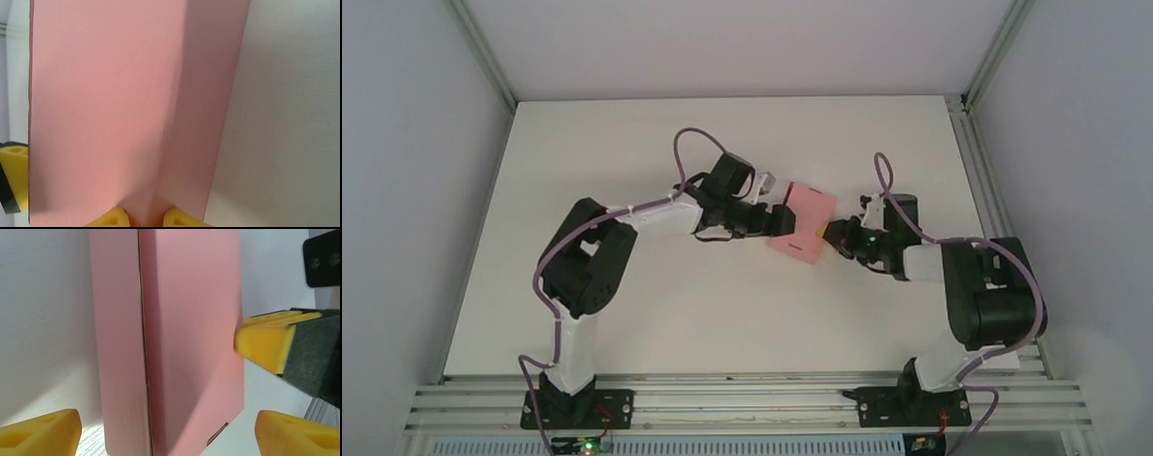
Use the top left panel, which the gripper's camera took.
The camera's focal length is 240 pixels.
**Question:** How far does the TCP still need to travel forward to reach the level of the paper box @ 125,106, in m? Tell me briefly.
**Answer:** The axial distance from the jaws to the paper box @ 125,106 is 0.009 m.

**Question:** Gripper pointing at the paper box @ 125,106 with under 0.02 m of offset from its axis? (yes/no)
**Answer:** No

